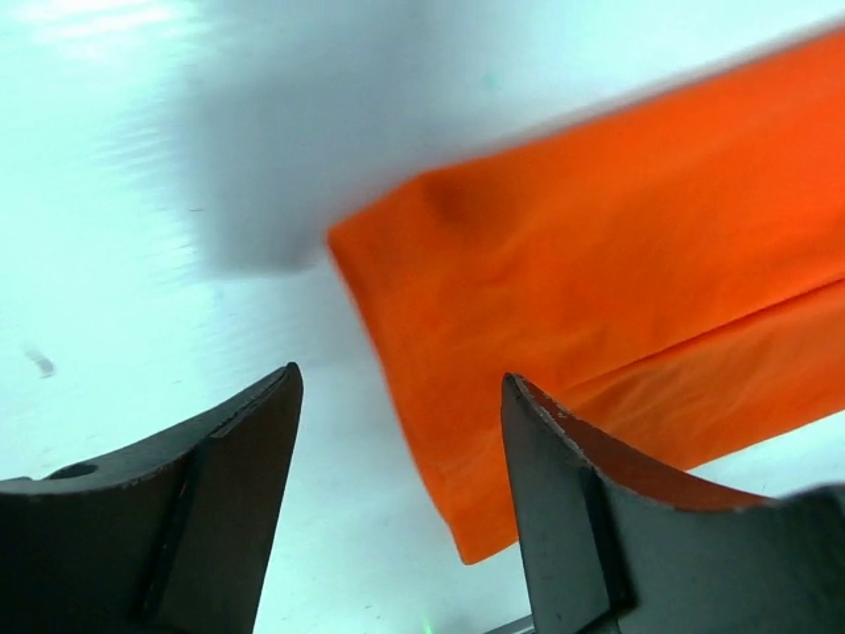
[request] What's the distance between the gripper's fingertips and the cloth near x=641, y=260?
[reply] around 11.9 centimetres
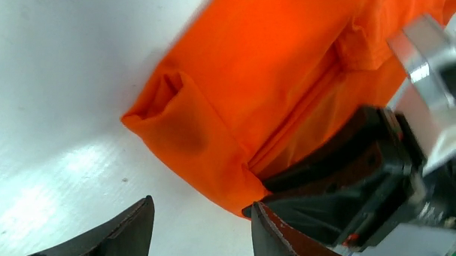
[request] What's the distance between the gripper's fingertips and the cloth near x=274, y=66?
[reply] around 14.1 centimetres
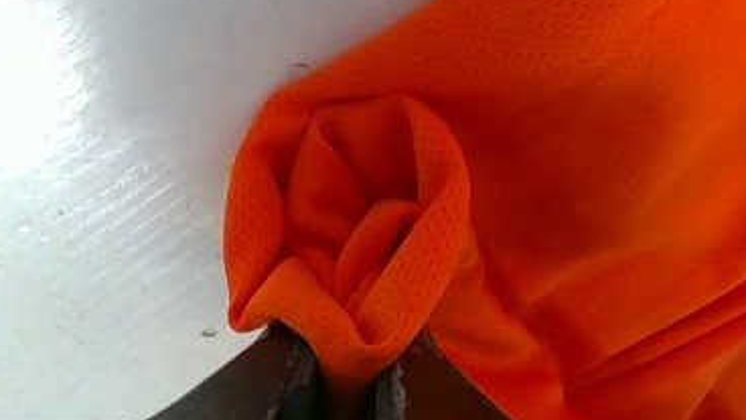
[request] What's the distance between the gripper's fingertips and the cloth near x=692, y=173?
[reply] around 7.0 centimetres
